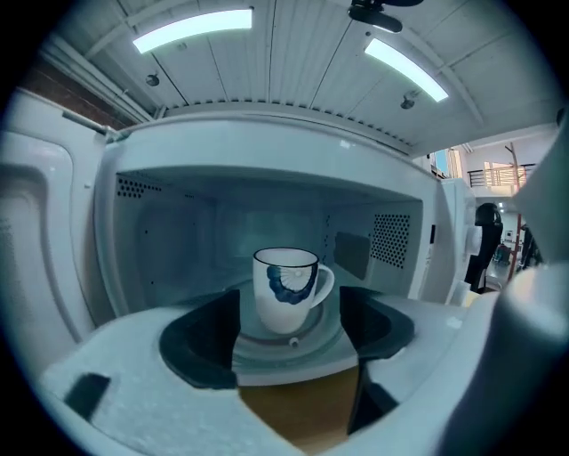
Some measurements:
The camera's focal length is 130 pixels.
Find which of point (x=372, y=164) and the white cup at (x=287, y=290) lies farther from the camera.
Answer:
white cup at (x=287, y=290)
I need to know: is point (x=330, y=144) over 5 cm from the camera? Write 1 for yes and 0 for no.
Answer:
1
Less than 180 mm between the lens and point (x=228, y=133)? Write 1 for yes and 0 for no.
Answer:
1
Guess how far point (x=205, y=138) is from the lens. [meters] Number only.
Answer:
0.069
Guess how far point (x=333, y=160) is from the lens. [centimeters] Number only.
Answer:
8.6
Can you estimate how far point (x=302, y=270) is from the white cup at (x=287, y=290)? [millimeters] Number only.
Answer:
25
